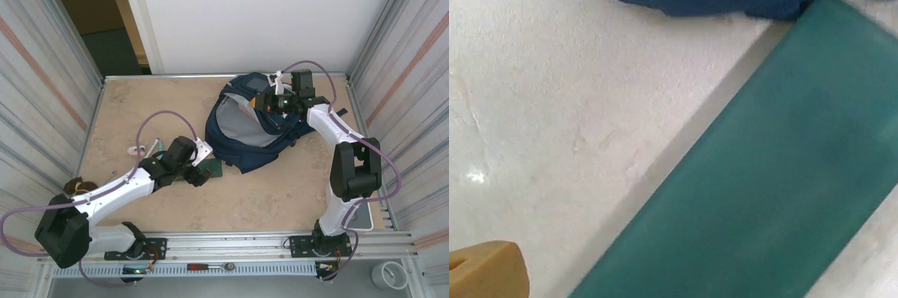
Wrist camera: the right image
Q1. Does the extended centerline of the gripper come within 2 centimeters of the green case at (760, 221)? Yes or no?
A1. no

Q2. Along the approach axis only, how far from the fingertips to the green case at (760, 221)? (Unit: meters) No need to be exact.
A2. 0.06 meters

